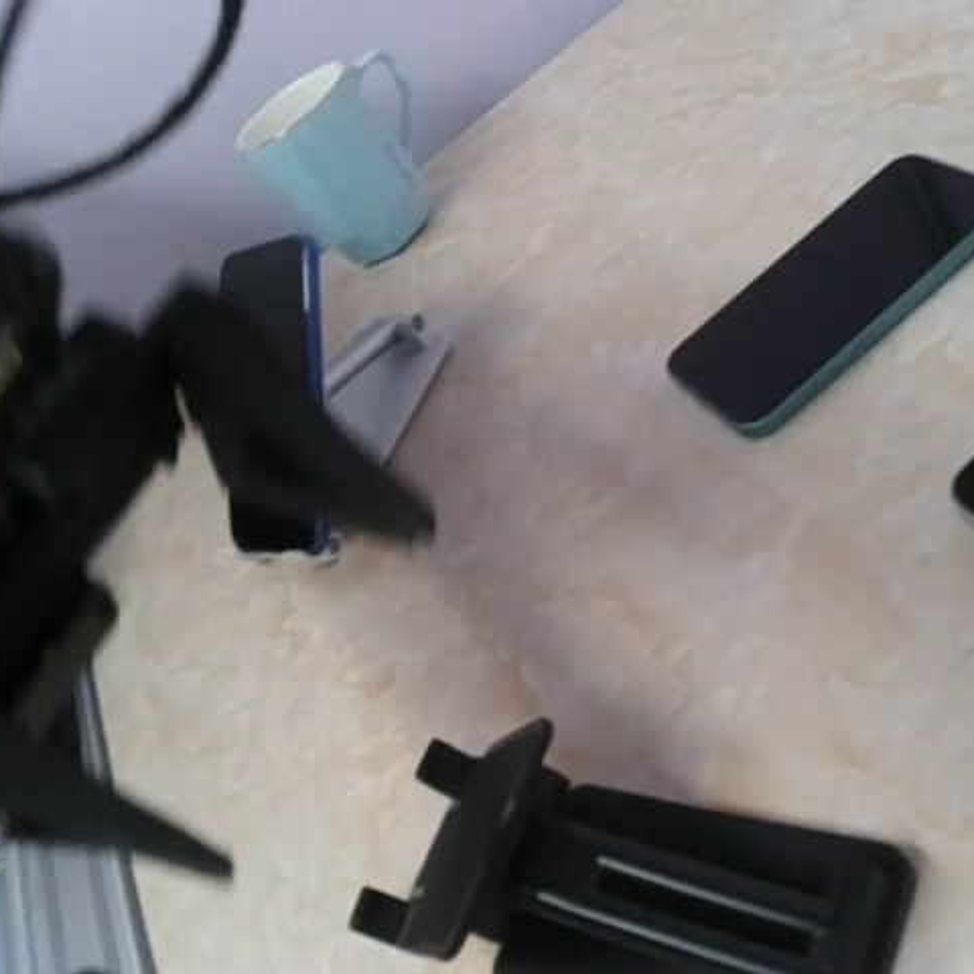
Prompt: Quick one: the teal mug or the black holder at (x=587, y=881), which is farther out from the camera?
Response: the teal mug

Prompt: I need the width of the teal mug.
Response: 4.8 in

